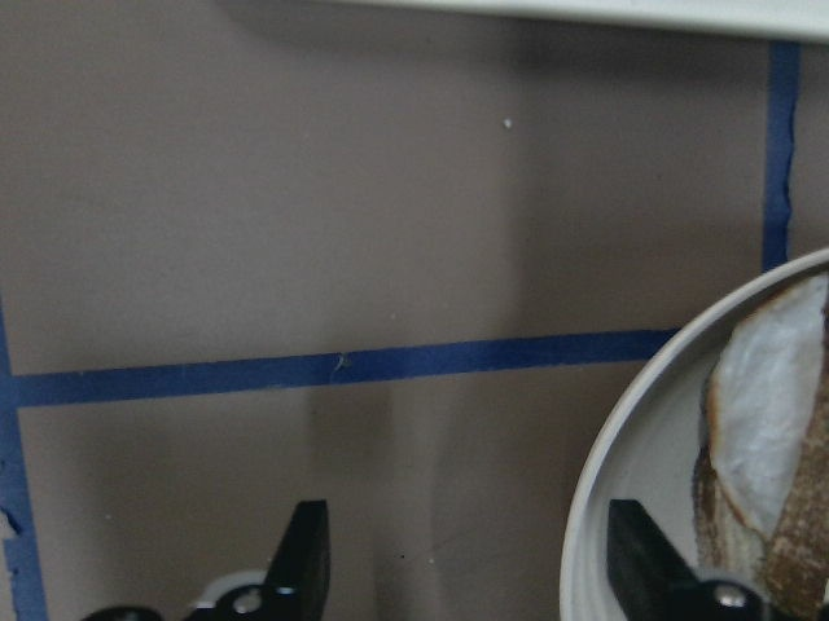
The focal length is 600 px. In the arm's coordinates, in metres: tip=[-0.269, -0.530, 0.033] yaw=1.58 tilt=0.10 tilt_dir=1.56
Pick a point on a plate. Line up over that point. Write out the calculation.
Plate: at (645, 446)
Where the gripper would land: (447, 480)
Gap right in the image ≈ 0.060 m
Gap up in the image ≈ 0.011 m
Image right, in the arm's axes = (cos(yaw), sin(yaw)) = (cos(1.58), sin(1.58)) = (-0.009, 1.000)
Image up, in the arm's axes = (-sin(yaw), cos(yaw)) = (-1.000, -0.009)
Move = gap right × image right + gap up × image up = 0.060 × (-0.009, 1.000) + 0.011 × (-1.000, -0.009) = (-0.012, 0.060) m
New position = tip + move = (-0.269, -0.530) + (-0.012, 0.060) = (-0.281, -0.470) m
Distance to move = √((-0.012)² + 0.060²) = 0.061 m
Lined up already (within 0.02 m)? 0.061 ≥ 0.02, so no
